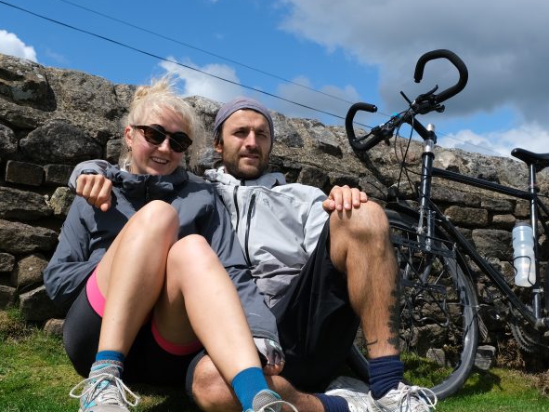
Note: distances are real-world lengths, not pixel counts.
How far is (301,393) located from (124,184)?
3.41 ft

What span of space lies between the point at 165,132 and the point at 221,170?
37 centimetres

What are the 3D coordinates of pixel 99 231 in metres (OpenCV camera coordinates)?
(-0.66, 0.10, 2.69)

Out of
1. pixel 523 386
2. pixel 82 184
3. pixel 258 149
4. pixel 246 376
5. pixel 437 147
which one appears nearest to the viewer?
pixel 246 376

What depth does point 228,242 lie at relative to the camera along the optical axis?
2707 mm

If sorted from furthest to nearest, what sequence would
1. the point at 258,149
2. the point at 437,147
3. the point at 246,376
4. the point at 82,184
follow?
the point at 437,147, the point at 258,149, the point at 82,184, the point at 246,376

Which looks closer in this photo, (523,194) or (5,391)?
(5,391)

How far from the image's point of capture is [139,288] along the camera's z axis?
2.21 metres

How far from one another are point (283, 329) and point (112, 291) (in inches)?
25.1

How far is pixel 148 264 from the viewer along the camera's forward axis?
2.21 meters

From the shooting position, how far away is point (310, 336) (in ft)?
8.08

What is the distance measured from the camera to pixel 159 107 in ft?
9.03

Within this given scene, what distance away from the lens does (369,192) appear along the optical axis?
404 cm

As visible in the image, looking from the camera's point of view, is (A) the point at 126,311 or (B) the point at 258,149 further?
(B) the point at 258,149

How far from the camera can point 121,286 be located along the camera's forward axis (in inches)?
86.4

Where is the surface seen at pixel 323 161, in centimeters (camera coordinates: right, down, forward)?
(28, -25, 401)

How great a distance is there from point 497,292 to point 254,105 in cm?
193

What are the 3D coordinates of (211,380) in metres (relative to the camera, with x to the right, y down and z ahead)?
(-0.20, 0.55, 2.21)

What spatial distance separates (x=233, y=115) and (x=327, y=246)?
90 centimetres

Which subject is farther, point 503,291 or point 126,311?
point 503,291

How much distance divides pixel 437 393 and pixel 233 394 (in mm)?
1459

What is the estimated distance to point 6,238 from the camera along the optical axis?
3.13 meters

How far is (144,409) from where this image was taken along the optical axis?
2455 mm
